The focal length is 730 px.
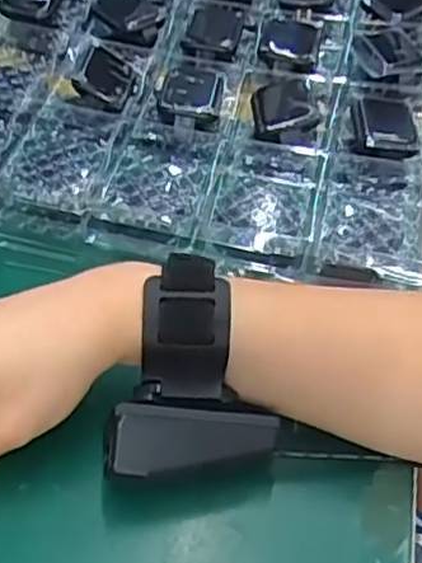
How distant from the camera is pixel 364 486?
1.069ft

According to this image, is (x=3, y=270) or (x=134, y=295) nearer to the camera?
(x=134, y=295)

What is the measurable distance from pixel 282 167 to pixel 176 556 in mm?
222

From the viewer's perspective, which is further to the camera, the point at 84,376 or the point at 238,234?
the point at 238,234

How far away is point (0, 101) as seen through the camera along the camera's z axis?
444mm

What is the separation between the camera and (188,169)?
0.422 m

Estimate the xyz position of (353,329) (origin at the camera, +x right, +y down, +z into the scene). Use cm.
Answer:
(6.0, 2.1, 31.0)

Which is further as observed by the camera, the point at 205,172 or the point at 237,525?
the point at 205,172

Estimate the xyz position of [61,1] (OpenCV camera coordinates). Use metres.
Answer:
(-0.107, -0.198, 0.525)

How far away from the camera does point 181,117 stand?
425mm

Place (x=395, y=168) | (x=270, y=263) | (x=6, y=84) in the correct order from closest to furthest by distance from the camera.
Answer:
1. (x=270, y=263)
2. (x=395, y=168)
3. (x=6, y=84)

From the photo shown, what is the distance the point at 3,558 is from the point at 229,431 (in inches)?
4.23

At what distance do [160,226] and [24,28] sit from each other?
0.192 meters

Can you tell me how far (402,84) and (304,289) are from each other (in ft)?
0.666

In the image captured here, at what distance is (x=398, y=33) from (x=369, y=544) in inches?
13.04

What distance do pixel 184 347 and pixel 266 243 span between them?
9.8 cm

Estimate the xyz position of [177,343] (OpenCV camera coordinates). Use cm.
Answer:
(-1.3, 2.5, 28.7)

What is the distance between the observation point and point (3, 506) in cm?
30.7

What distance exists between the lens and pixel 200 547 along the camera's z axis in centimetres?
30.1

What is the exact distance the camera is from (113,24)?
49.1 cm

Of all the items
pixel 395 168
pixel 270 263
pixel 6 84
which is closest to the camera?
pixel 270 263

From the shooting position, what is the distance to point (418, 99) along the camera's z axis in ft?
1.501

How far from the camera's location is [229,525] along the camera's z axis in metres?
0.309
